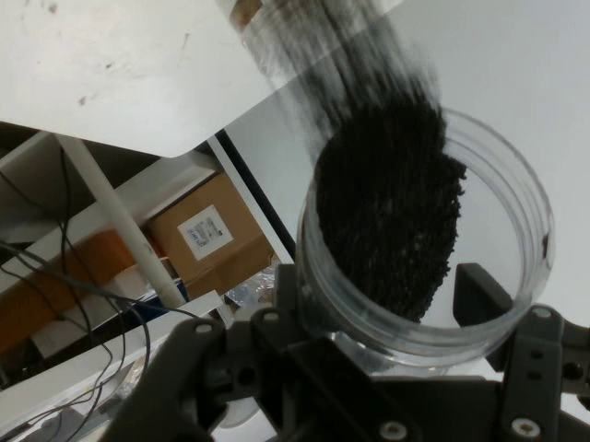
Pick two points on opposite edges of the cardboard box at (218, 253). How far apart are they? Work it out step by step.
Real span ≈ 22.7 cm
Edges: (185, 198), (237, 283)
Apparent span = √((237 - 185)² + (283 - 198)²) = 100 px
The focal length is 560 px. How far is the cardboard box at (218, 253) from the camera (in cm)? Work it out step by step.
Depth = focal length · real span / apparent span = 560 · 22.7 / 100 = 127.1 cm
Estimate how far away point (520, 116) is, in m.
0.770
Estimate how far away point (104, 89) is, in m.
0.480
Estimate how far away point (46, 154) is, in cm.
121.7
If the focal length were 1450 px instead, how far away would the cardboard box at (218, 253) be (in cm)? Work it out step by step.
Depth = focal length · real span / apparent span = 1450 · 22.7 / 100 = 329.1 cm
